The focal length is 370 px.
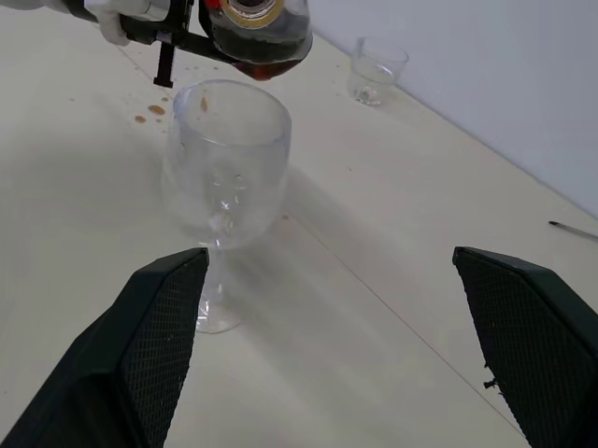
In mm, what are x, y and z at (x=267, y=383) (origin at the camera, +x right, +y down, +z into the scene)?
(-19, 119, 272)

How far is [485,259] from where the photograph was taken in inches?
3.48

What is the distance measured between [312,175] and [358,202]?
62mm

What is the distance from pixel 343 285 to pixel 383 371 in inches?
3.31

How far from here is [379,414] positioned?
0.276m

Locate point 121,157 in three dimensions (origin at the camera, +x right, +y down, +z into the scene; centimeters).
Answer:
(-17.7, -6.8, 37.9)

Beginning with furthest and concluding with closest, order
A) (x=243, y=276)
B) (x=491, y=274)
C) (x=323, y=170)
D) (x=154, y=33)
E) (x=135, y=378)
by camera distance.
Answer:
(x=323, y=170), (x=243, y=276), (x=154, y=33), (x=491, y=274), (x=135, y=378)

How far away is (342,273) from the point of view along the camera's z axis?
0.356m

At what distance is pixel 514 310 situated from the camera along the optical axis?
7.7 cm

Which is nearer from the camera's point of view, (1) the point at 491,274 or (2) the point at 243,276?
(1) the point at 491,274

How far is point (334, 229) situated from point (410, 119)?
301 millimetres

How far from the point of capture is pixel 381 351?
1.024ft

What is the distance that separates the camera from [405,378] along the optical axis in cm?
30.1

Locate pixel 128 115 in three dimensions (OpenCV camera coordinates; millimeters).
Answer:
(-192, -127, 429)

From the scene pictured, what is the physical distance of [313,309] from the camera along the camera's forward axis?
32.4cm

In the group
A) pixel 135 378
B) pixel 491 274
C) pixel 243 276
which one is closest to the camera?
pixel 135 378

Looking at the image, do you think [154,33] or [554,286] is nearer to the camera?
[554,286]

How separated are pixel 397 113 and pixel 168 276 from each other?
580 millimetres

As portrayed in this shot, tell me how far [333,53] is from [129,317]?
699 millimetres

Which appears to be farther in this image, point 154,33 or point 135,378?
point 154,33

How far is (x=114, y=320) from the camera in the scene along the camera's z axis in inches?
2.52

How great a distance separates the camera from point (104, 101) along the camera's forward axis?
1.429ft

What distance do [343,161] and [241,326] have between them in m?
0.262
